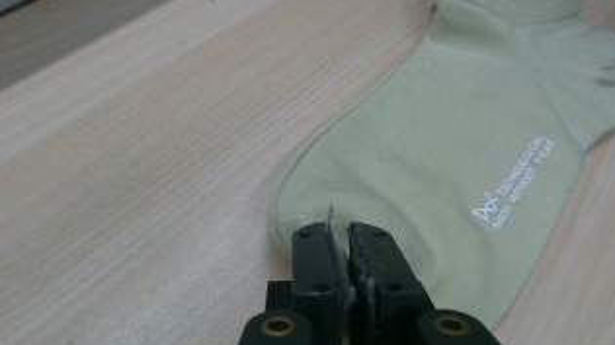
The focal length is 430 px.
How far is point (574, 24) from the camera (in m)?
0.192
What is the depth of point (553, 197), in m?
0.150
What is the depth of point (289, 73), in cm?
16.2
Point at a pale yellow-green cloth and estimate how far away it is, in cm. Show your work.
Pixel: (446, 164)
Opposite edges: (379, 88), (561, 208)
Apparent size = sqrt((561 - 379)^2 + (208 - 88)^2) = 218 px
True size ≈ 7.9 cm
Distance from the camera = focal length * true size / apparent size = 430 * 7.9 / 218 = 15.6 cm
